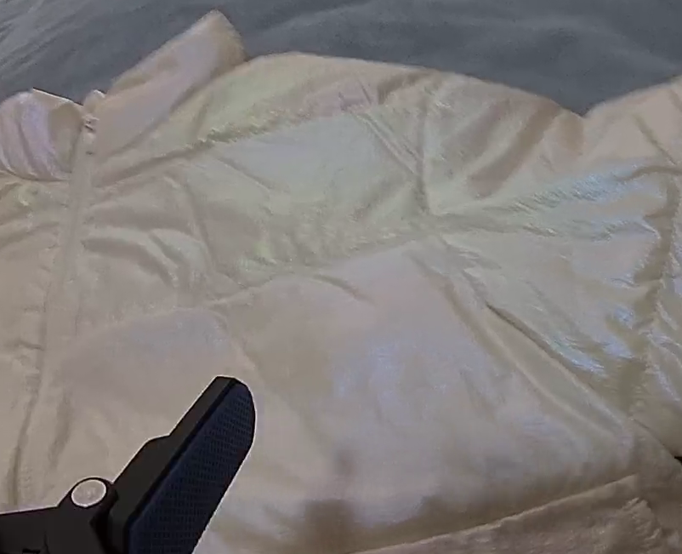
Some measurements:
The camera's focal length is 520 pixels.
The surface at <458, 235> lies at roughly 217 millimeters from the camera.
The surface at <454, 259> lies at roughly 210 millimeters from the camera.
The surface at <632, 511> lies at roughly 135 millimeters from the camera.
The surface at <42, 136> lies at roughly 332 millimeters from the camera.
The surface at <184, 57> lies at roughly 333 millimeters from the camera.
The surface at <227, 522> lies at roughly 178 millimeters from the camera.
